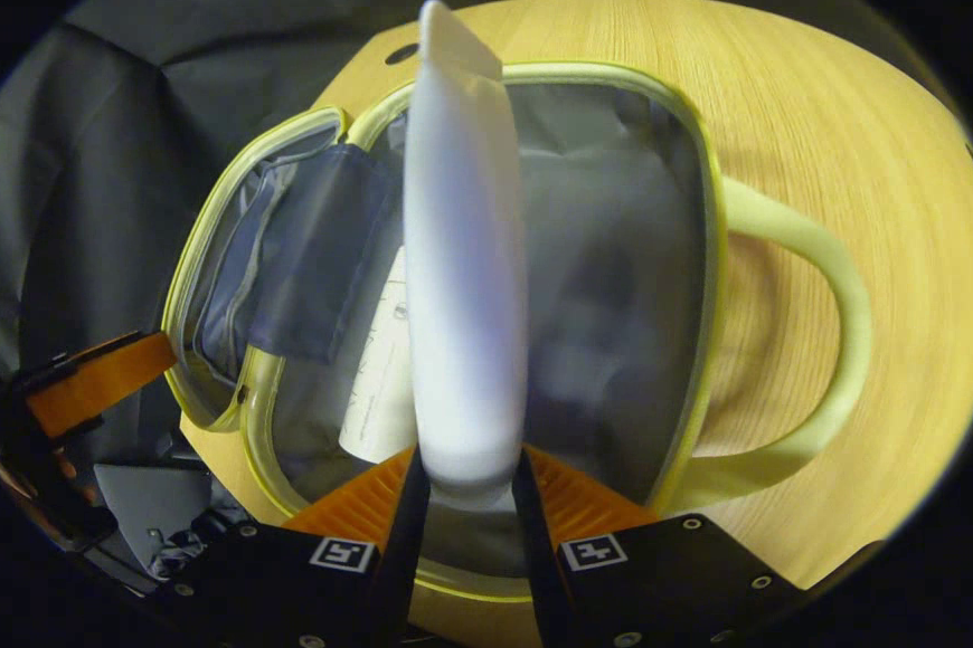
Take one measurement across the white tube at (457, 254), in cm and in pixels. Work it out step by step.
Real size ≈ 3.0 cm
Opposite edges: (406, 257), (522, 251)
Size in pixels = √((522 − 406)² + (257 − 251)²) = 116 px
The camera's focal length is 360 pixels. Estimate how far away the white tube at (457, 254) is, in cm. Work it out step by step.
Distance = focal length × real size / size in pixels = 360 × 3.0 / 116 = 9.3 cm
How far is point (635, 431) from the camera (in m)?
0.158
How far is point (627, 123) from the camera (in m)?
0.178
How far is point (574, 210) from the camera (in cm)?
21.1
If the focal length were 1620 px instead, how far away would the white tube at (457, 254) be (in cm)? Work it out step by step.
Distance = focal length × real size / size in pixels = 1620 × 3.0 / 116 = 41.9 cm
